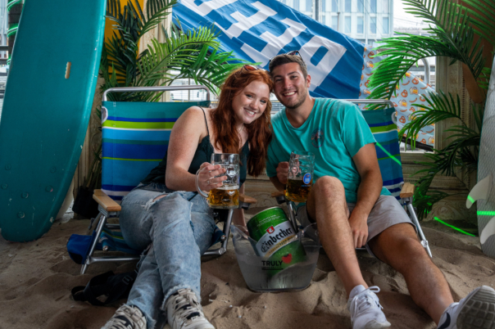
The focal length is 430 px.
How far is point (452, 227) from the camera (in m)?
2.851
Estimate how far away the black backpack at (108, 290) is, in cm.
160.3
